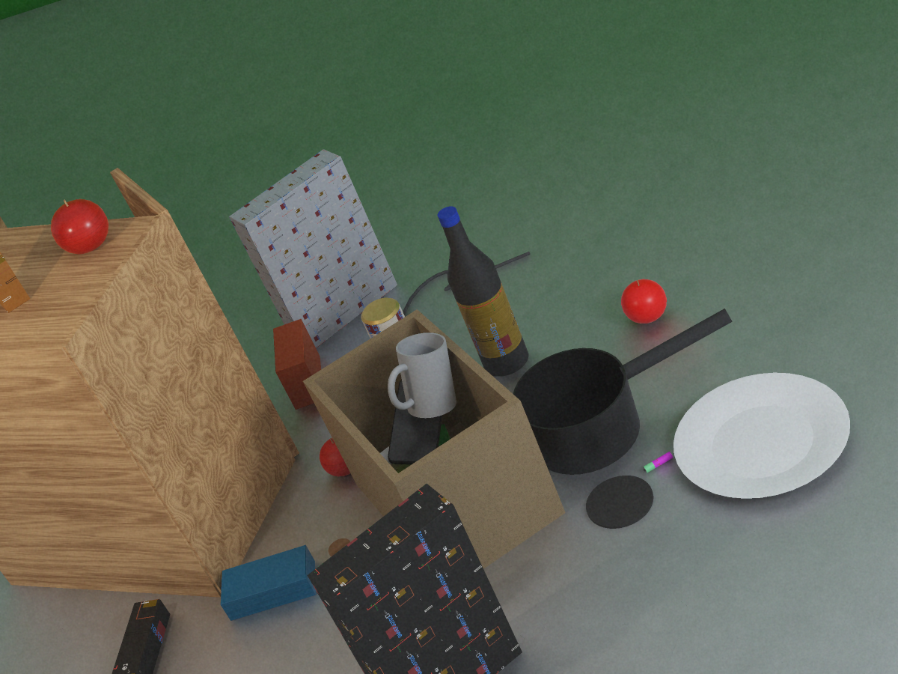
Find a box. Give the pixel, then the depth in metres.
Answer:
(267, 583), 2.077 metres

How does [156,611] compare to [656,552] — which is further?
[156,611]

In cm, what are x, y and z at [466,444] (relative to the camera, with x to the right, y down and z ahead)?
(2.3, 14.1, 190.2)

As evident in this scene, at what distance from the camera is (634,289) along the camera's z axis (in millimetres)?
2272

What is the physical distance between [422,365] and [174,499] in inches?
15.69

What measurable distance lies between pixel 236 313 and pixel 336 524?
2.176ft

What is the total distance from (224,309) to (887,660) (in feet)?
4.801

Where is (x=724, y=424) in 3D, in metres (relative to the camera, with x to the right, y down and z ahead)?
(0.392, 0.125, 2.069)

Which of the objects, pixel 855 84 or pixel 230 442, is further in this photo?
pixel 855 84

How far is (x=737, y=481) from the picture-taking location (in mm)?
1973

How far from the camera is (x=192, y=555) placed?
2.087 m

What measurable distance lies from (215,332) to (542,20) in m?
1.390

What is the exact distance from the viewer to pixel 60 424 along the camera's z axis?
1967mm

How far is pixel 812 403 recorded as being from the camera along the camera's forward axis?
6.677 feet

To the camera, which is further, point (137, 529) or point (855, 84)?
point (855, 84)

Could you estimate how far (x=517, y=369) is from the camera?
7.598 feet

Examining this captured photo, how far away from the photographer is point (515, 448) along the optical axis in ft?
6.387

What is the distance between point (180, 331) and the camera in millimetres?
2068
